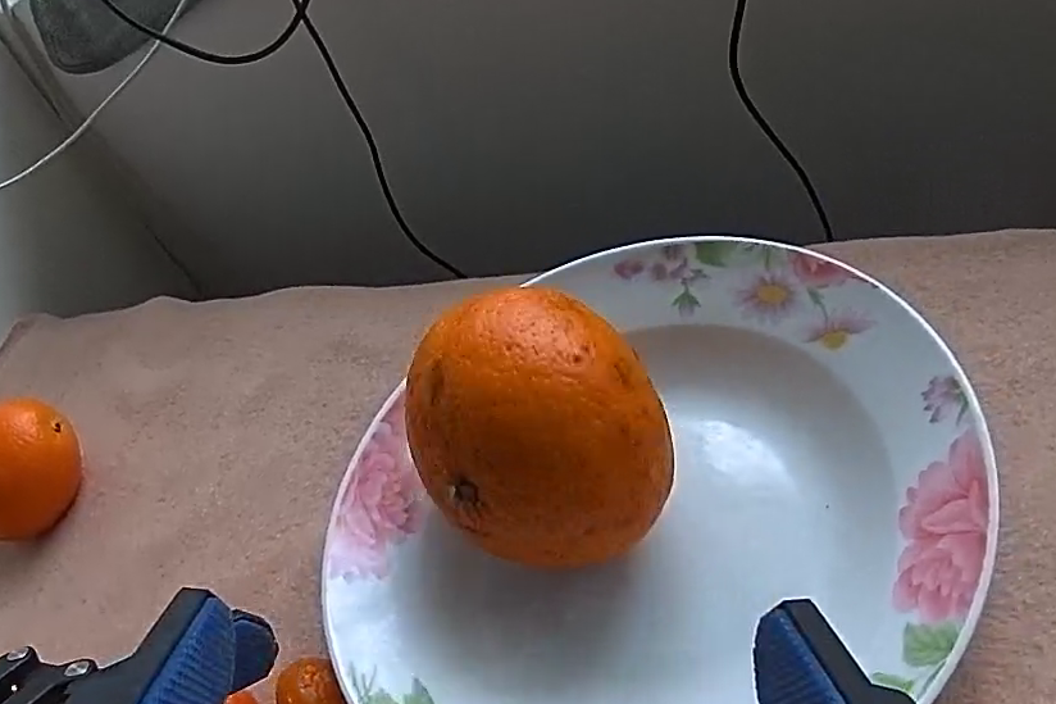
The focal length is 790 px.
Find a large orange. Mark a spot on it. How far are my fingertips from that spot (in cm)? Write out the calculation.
Where the fingertips would meet: pixel (494, 614), depth ≈ 12.9 cm
Large orange: pixel (538, 445), depth ≈ 17.3 cm
Forward = object depth - fingertip depth = 17.3 - 12.9 = 4.4 cm
Right of the fingertips ≈ 1.0 cm
Down from the fingertips ≈ -2.6 cm
Total distance = sqrt(forward^2 + right^2 + down^2) = sqrt(4.4^2 + 1.0^2 + (-2.6)^2) = 5.2 cm
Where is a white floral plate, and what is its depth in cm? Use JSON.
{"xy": [815, 421], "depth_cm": 20.3}
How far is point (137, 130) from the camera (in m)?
0.510
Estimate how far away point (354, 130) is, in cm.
44.4
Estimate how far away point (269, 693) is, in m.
0.233
